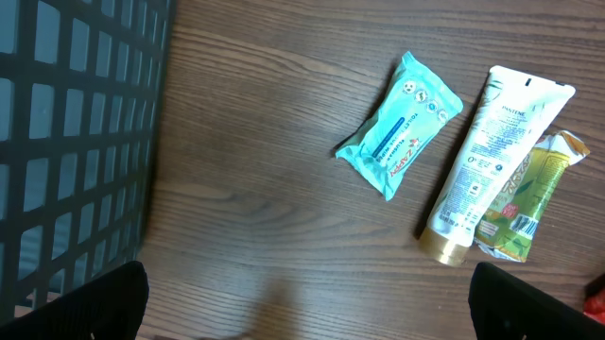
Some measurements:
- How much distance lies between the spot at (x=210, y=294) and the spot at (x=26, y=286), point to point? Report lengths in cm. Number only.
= 22.8
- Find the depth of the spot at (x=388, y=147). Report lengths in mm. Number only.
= 308
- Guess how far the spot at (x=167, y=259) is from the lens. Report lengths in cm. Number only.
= 36.1
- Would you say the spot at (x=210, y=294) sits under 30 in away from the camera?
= Yes
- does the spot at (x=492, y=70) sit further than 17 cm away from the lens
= Yes
